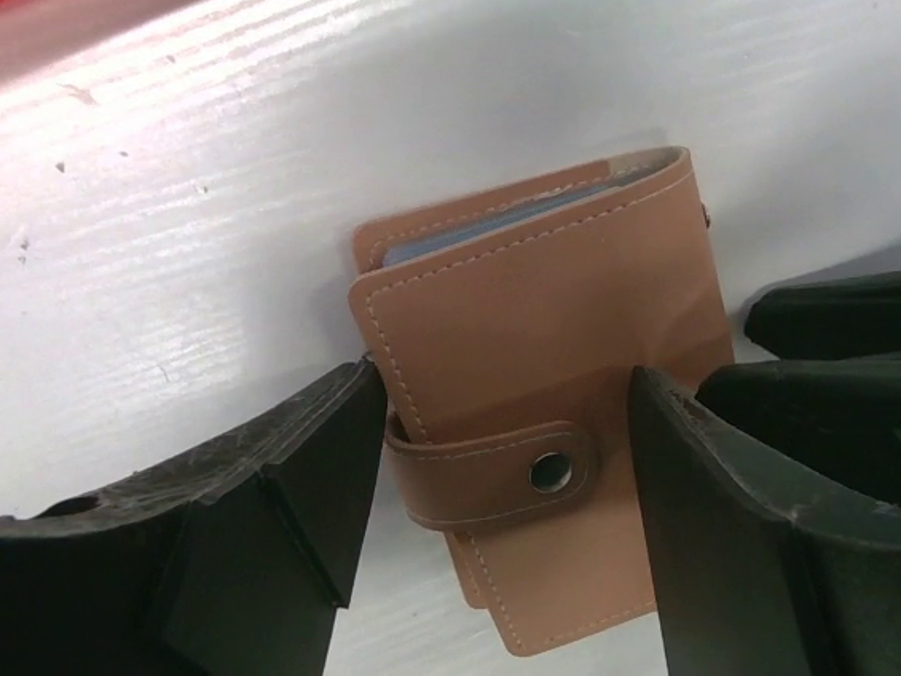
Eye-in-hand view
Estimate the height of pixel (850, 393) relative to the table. It's 55 mm up.
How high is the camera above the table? The camera is at 148 mm.
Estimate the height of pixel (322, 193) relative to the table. It's 0 mm up.
